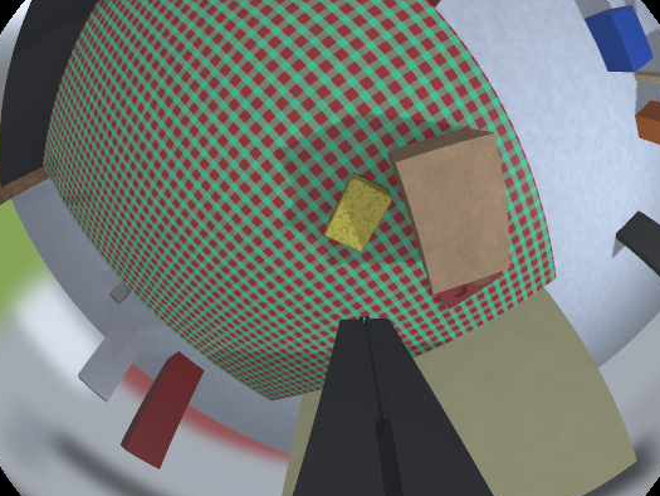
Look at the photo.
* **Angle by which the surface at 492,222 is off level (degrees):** 0
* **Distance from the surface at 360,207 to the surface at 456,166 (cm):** 13.2
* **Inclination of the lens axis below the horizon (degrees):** 60
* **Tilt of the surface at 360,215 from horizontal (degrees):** 0
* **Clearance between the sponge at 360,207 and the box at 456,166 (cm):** 1.4
